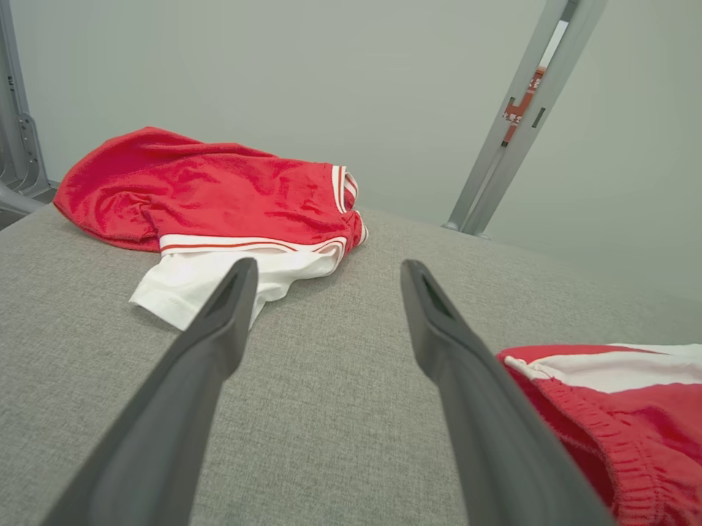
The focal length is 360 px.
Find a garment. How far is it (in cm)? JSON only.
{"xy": [212, 203], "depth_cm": 32.9}
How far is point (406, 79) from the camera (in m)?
0.631
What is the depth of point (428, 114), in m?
0.657
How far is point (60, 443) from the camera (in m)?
0.174
